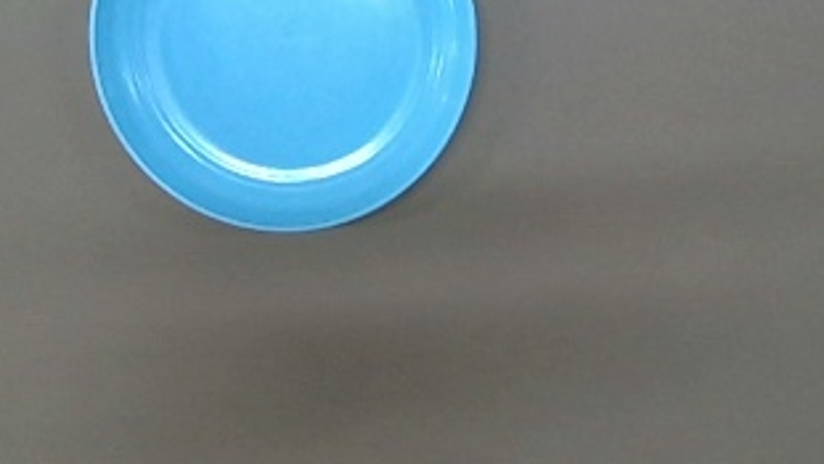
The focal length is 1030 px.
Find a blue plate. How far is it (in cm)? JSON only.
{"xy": [284, 9], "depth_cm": 53.9}
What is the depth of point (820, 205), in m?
0.547
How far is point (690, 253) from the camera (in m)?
0.553
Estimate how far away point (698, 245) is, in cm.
55.2
